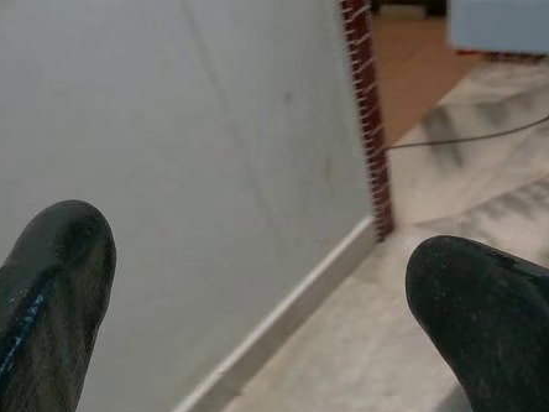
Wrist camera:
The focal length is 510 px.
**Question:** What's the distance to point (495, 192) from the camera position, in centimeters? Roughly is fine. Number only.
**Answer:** 126

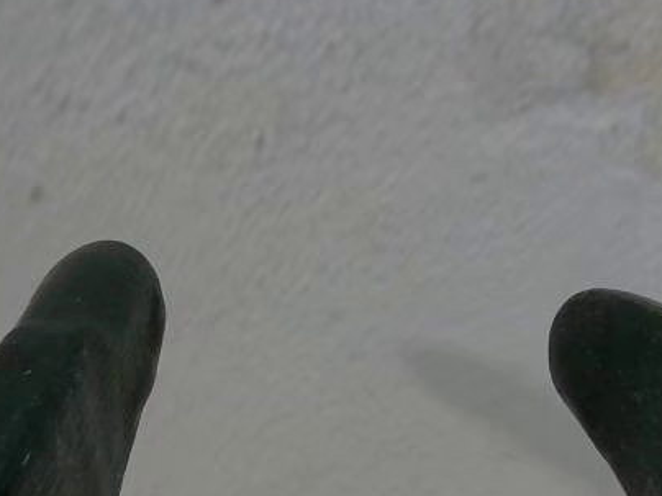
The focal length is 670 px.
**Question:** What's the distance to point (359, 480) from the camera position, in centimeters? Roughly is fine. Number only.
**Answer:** 20

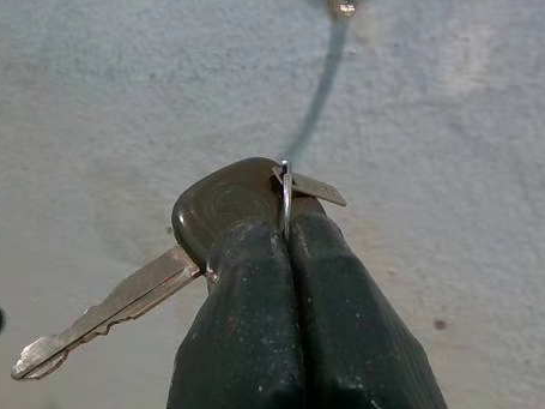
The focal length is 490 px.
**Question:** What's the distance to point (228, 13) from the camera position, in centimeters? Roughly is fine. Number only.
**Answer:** 17

